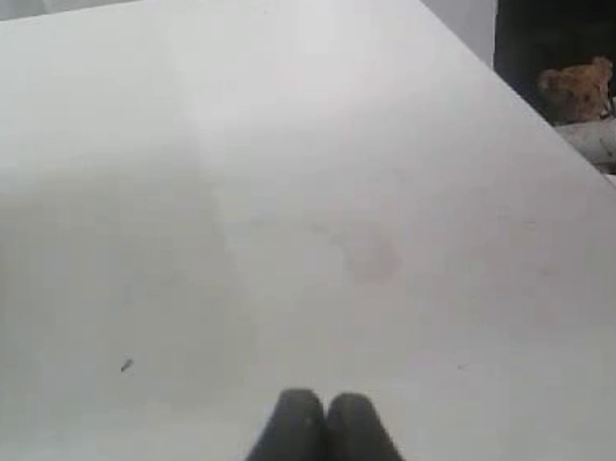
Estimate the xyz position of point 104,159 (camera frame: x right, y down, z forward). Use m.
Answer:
(-0.122, -0.043, 0.483)

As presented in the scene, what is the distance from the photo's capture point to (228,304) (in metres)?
0.37

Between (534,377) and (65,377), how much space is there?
195 millimetres

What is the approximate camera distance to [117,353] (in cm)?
34.8

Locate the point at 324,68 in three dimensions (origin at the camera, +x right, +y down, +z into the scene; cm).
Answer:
(1.1, -11.4, 56.3)

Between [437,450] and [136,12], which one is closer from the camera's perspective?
[437,450]

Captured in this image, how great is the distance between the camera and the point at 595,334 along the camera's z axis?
13.26 inches

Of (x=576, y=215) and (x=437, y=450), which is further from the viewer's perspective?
(x=576, y=215)

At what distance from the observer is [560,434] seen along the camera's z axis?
0.30m

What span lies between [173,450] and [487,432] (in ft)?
0.39

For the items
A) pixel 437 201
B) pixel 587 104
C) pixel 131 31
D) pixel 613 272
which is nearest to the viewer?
pixel 613 272

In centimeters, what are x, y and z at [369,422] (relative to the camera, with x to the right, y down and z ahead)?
(0.8, 2.6, 10.6)

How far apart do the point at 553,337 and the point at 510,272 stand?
4.5 centimetres

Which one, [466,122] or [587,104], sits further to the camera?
[587,104]

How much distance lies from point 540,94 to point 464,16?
89.7 cm

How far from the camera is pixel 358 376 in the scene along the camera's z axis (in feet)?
1.08

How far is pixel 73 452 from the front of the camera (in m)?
0.31

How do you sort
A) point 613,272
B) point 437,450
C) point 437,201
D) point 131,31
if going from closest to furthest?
point 437,450 → point 613,272 → point 437,201 → point 131,31

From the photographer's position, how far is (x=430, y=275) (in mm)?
376

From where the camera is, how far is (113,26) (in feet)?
2.13

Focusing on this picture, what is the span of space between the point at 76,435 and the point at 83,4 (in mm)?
538

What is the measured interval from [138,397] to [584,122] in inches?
58.08

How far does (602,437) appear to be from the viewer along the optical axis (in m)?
0.29
